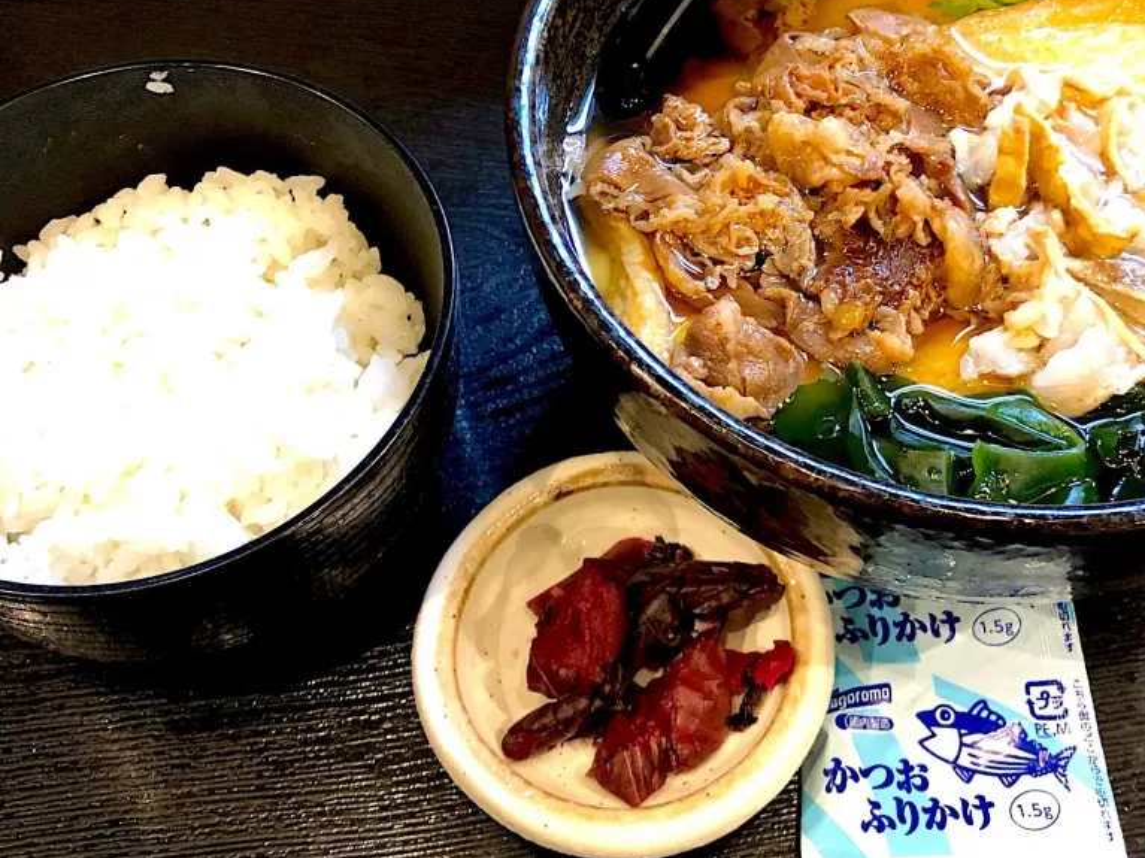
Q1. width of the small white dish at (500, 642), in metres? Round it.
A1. Something like 0.09 m.

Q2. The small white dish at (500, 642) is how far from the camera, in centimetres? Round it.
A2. Looks like 41 cm.

